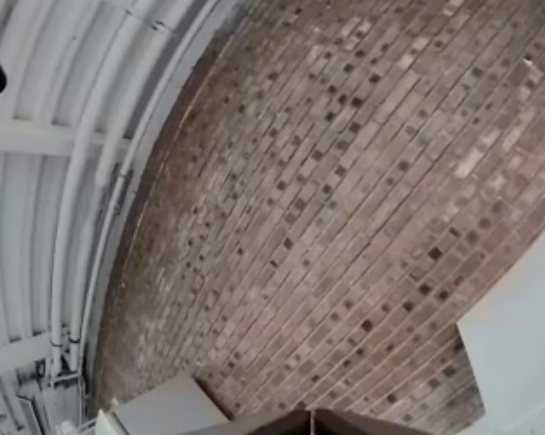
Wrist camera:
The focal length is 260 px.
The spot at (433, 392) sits 768 millimeters from the camera.
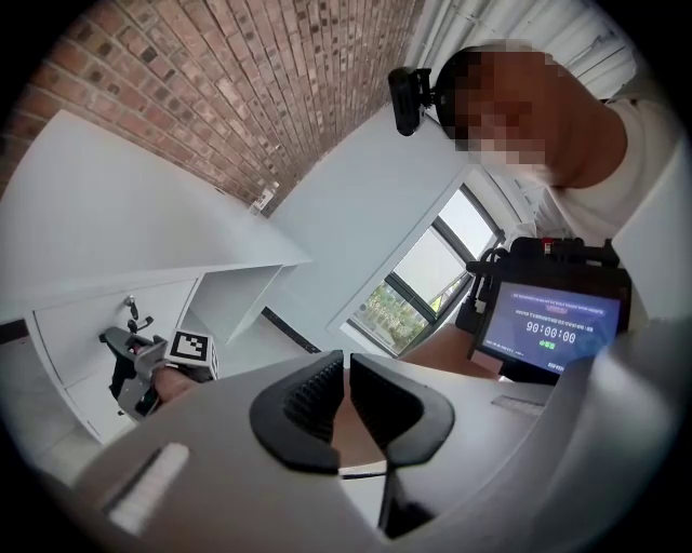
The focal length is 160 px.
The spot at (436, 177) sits 1416 millimeters from the camera.
